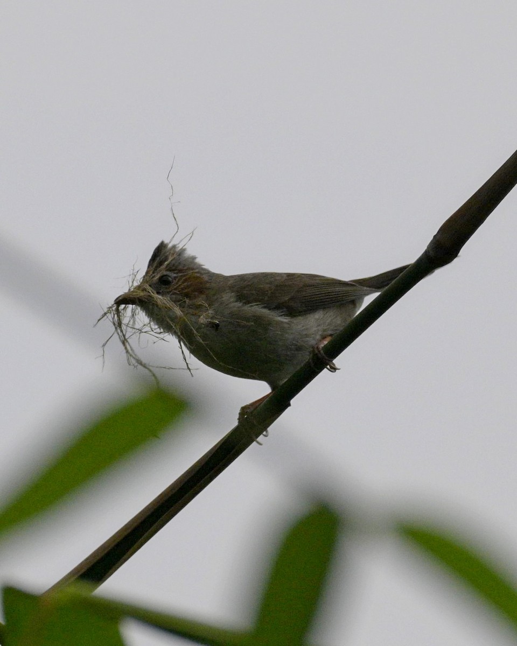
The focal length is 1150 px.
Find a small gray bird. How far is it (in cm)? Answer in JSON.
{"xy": [246, 312], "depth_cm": 45.8}
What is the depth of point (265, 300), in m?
0.473
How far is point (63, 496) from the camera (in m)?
0.208
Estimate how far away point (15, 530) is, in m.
0.206
